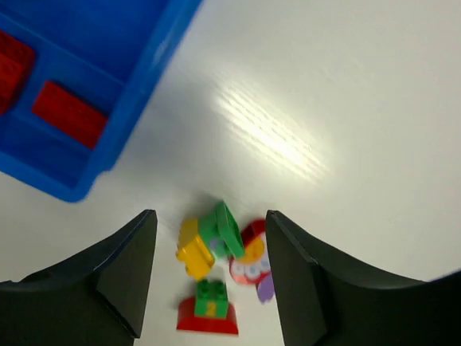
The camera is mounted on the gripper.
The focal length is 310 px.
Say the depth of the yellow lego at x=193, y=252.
Roughly 26.2 cm

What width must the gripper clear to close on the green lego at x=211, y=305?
Roughly 3.1 cm

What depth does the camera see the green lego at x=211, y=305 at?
Roughly 30.5 cm

